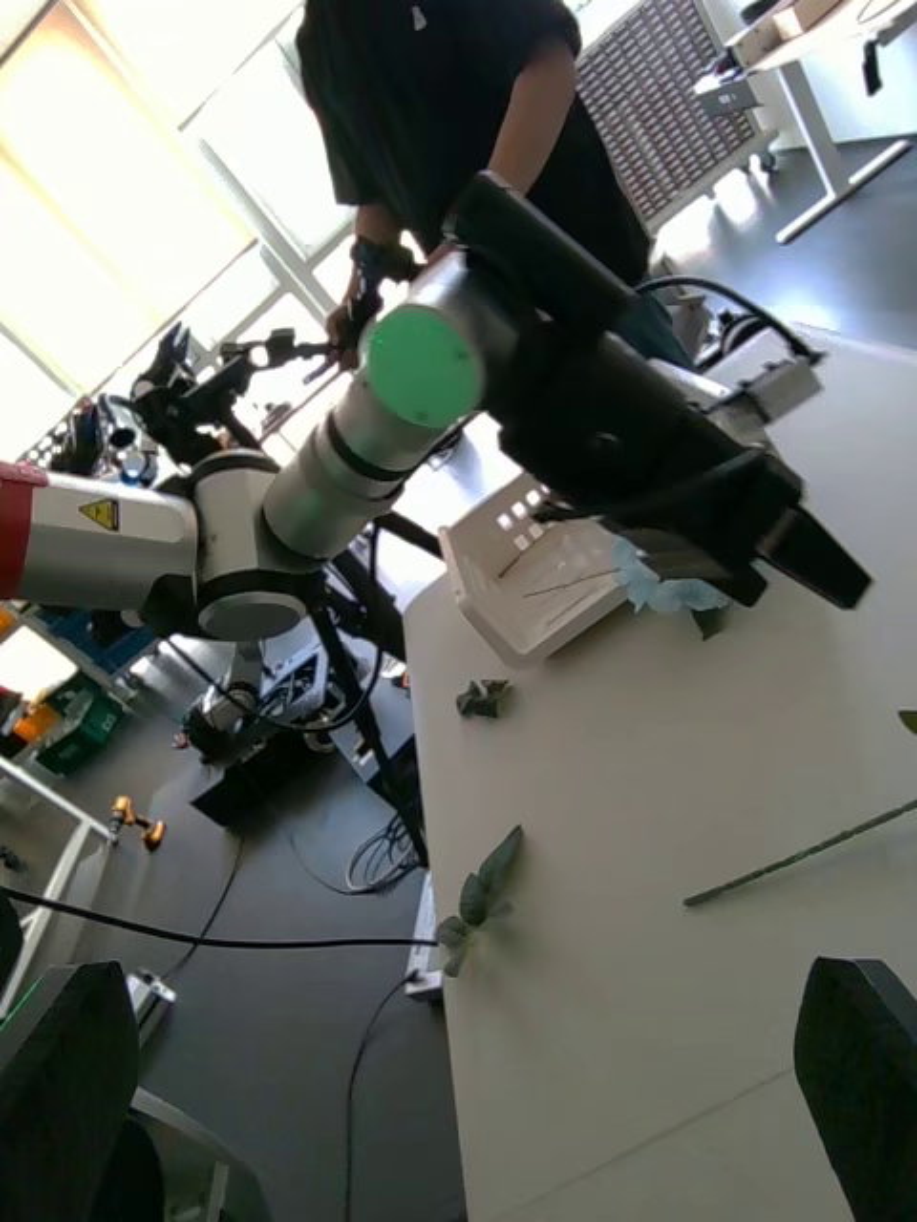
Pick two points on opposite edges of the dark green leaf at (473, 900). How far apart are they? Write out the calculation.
True span ≈ 4.5 cm
Opposite edges: (473, 875), (473, 927)
Apparent span = 927 − 875 = 52 px
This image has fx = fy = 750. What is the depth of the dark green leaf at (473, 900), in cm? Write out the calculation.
Depth = focal length × true span ÷ apparent span = 750 × 4.5 ÷ 52 = 64.9 cm
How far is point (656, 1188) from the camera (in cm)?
42.7
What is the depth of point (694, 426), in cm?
38.2
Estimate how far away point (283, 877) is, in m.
2.26
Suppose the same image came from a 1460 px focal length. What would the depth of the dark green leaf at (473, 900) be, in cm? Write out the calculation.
Depth = focal length × true span ÷ apparent span = 1460 × 4.5 ÷ 52 = 126.3 cm
